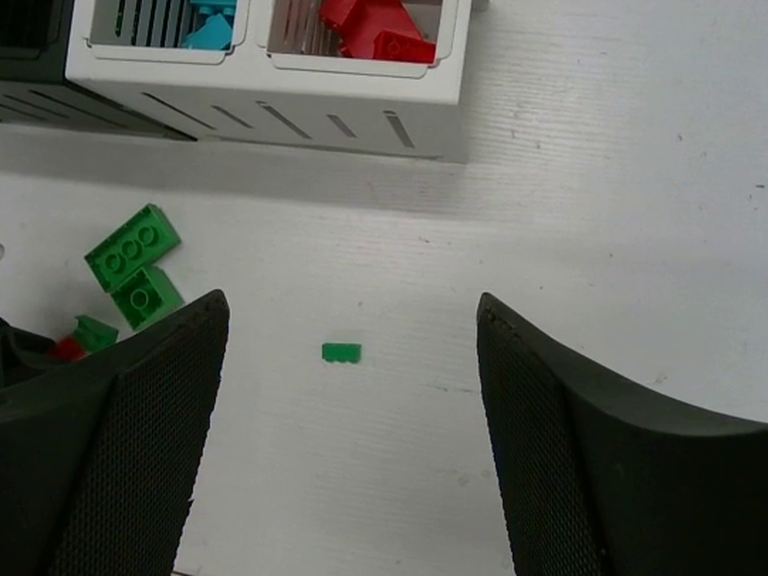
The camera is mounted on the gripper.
Turned a quarter turn counterclockwise, would the small green brick at column 148, row 236 sit above the green lego at column 334, row 352 in the picture? no
Looking from the bottom of the picture upward, is the green lego at column 334, row 352 seen later than the small green brick at column 148, row 236? no
Which way in the image should the small green brick at column 148, row 236 be dragged so it ends up nearer the red lego at column 362, row 14, right or left? right
